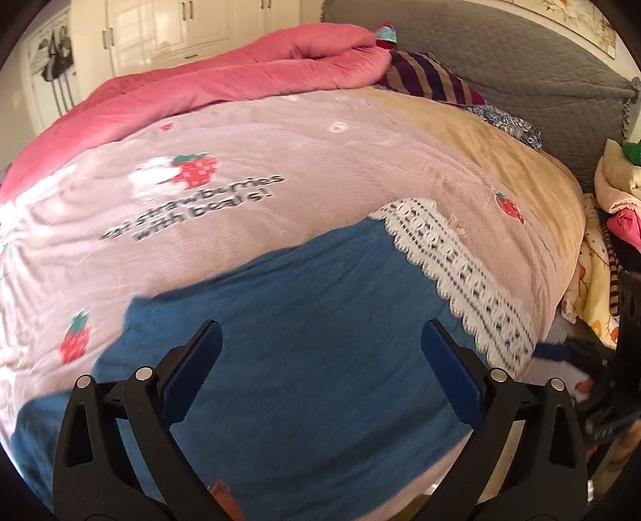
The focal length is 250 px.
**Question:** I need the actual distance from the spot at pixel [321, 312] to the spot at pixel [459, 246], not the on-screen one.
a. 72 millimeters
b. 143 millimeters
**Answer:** b

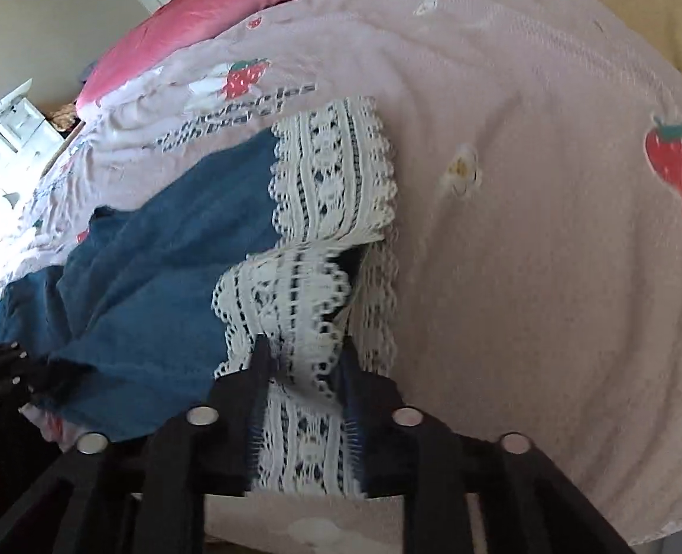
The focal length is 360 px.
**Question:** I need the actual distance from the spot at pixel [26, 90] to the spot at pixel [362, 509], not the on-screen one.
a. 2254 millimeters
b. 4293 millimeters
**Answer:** a

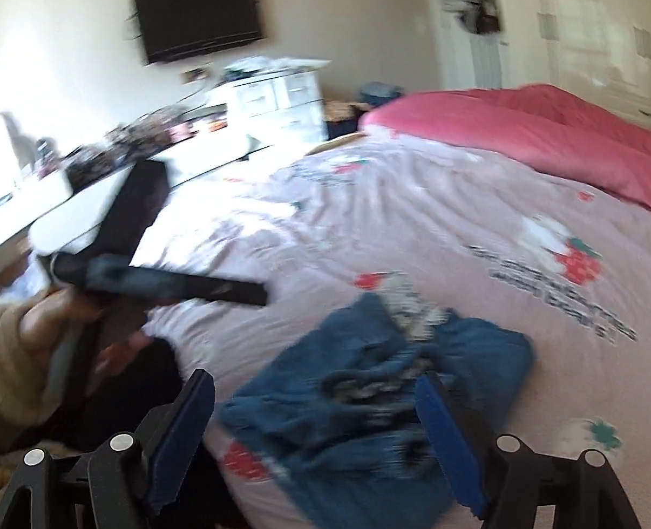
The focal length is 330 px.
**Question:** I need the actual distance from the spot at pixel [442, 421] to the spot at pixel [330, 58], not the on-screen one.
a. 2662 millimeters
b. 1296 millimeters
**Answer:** a

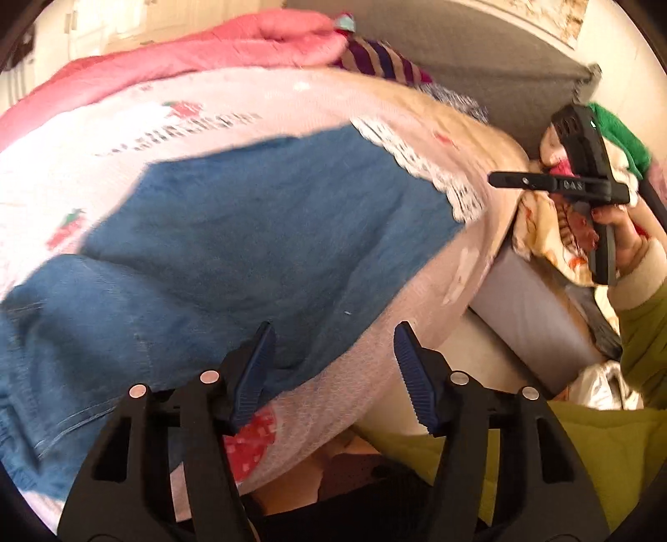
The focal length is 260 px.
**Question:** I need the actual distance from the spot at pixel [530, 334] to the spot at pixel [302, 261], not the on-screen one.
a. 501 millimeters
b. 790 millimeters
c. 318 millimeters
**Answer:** b

